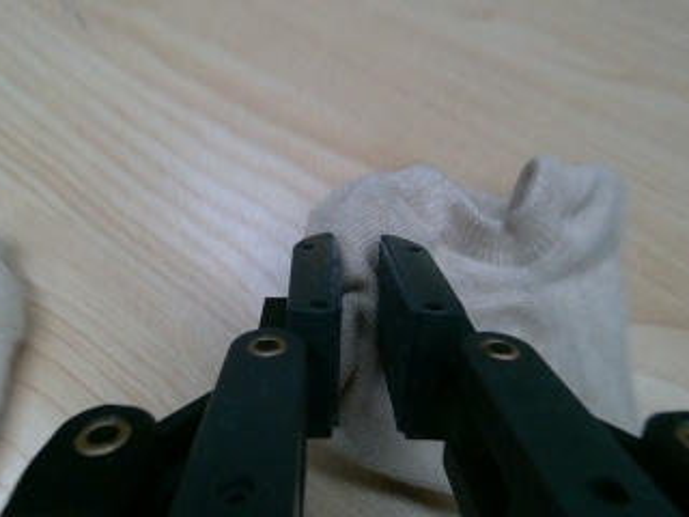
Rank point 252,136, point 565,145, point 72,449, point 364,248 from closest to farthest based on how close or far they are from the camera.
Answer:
point 72,449 → point 364,248 → point 252,136 → point 565,145

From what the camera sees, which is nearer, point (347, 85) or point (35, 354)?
point (35, 354)

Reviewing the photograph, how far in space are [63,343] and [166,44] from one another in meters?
0.117

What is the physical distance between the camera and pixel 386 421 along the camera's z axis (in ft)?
0.312

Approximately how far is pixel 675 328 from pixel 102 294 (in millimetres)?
162

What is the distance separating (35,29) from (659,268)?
0.758 feet

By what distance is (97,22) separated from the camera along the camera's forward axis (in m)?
0.172

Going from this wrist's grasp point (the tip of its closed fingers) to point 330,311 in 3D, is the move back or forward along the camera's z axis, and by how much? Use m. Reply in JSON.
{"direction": "back", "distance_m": 0.037}

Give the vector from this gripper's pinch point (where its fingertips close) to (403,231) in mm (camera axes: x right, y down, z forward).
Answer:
(12, -13, 4)

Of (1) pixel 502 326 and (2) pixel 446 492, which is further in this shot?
(1) pixel 502 326

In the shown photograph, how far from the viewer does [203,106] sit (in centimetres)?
15.8

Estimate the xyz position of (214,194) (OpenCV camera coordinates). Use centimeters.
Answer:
(-4.0, -1.9, 14.0)

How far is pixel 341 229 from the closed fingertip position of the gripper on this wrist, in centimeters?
1.5

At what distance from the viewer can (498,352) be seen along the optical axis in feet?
0.239

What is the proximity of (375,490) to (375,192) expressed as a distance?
0.069 metres

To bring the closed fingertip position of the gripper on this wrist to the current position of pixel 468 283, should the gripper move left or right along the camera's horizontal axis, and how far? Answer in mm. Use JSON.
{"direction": "right", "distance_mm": 29}

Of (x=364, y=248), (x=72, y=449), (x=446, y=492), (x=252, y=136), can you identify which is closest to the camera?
(x=72, y=449)

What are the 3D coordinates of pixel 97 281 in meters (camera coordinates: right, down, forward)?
(-0.066, 0.006, 0.121)

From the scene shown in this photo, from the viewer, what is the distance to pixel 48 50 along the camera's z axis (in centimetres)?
16.1

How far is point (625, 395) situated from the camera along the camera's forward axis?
0.353 feet

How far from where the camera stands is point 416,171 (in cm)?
13.1

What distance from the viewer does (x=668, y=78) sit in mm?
205

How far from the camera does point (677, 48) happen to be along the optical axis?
21.7 cm

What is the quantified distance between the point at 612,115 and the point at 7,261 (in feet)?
0.700

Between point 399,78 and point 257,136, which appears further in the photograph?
point 399,78

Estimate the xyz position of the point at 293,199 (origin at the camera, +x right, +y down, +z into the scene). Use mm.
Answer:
(-16, -18, 144)
